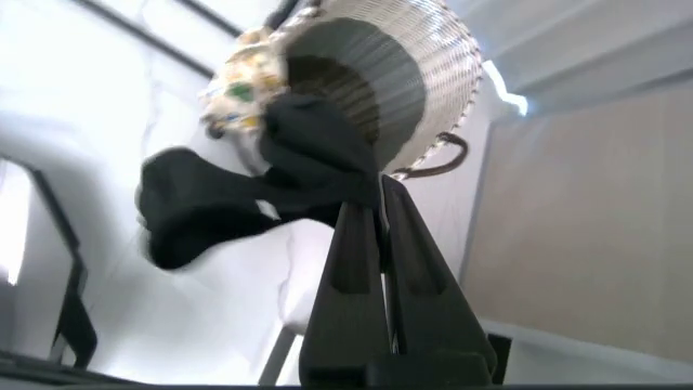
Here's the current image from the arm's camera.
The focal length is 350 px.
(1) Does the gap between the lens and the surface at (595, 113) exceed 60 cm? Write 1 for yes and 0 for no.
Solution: 1
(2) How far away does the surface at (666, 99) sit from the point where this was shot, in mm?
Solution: 996 mm
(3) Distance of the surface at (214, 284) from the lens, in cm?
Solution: 83.1 cm
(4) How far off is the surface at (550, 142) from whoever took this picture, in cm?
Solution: 120.5 cm
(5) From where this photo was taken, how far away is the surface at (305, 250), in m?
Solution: 0.954 m
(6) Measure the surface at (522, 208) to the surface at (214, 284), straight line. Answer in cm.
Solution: 97.3 cm
